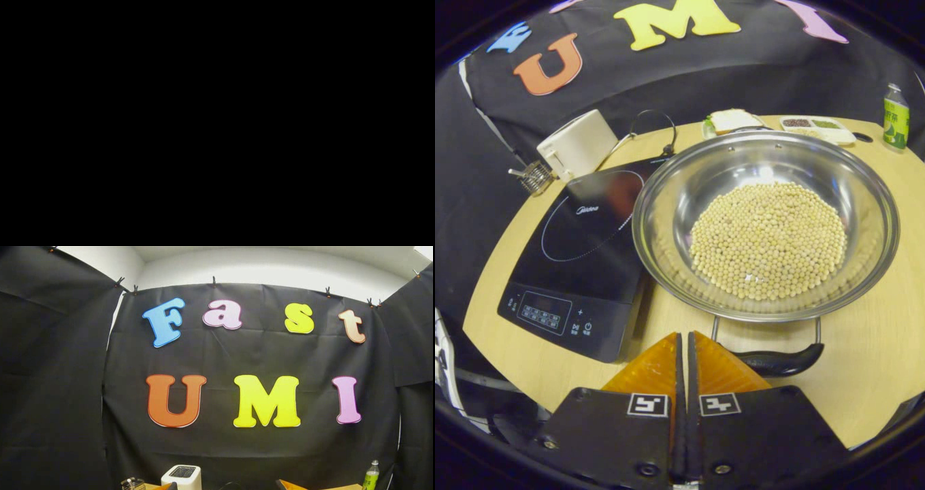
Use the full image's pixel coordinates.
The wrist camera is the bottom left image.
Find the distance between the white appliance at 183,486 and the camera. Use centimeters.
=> ~50 cm.
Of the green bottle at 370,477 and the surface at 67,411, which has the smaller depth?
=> The green bottle at 370,477.
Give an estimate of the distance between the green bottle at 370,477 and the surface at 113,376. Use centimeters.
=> ~133 cm.
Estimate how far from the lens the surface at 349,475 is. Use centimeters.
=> ~65 cm.
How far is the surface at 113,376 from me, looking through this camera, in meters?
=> ~0.93 m.
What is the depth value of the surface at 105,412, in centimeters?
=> ~87 cm.
